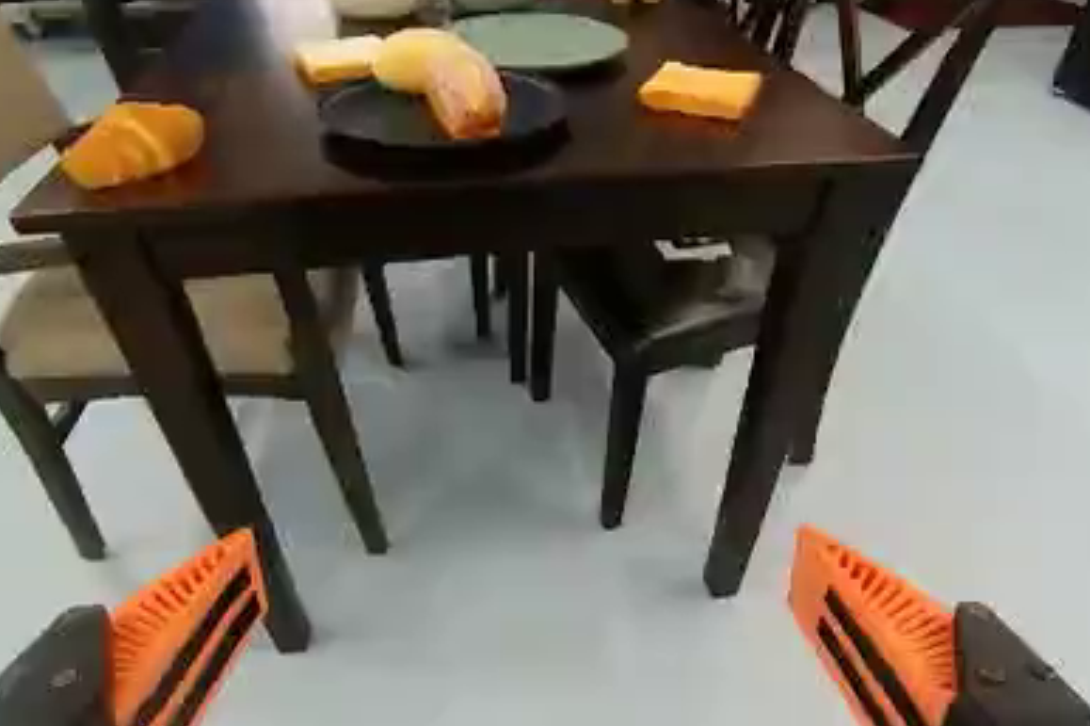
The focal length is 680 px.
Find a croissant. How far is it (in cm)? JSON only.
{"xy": [136, 145], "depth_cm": 57.0}
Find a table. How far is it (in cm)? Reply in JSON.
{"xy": [303, 224], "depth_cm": 58.8}
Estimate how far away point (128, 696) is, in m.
0.123
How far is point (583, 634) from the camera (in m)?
1.078
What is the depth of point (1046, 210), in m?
2.203
